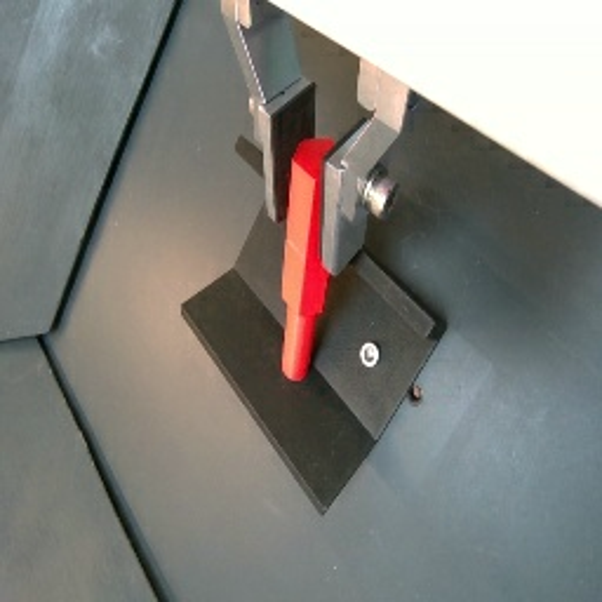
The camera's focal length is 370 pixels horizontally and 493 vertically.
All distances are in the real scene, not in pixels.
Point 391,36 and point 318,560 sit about 8.1 inches from each other.
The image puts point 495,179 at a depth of 7.0 inches.
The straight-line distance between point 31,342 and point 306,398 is 11.7 inches.
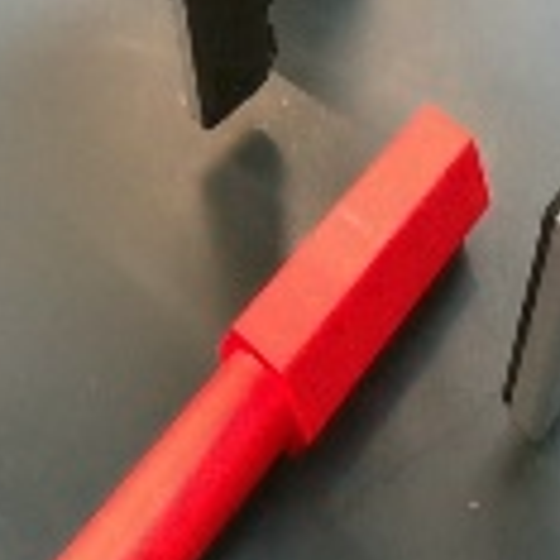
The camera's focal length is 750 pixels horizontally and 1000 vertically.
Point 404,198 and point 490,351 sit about 1.1 inches from each other.
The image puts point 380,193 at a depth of 5.5 inches.
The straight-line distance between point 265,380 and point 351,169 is 2.4 inches.
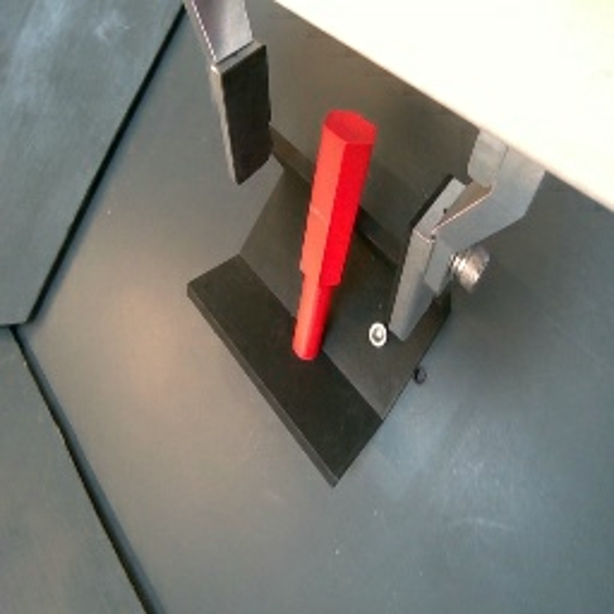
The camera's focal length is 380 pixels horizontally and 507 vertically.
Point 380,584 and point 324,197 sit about 6.1 inches from each other.
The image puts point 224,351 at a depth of 9.8 inches.
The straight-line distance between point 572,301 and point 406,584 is 5.3 inches.
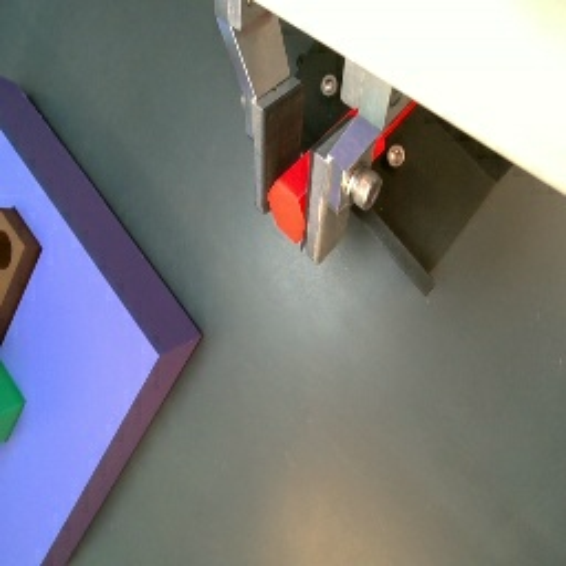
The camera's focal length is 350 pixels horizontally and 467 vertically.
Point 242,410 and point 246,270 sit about 2.9 inches from each other.
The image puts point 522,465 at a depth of 7.6 inches.
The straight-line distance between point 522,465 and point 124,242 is 10.9 inches.
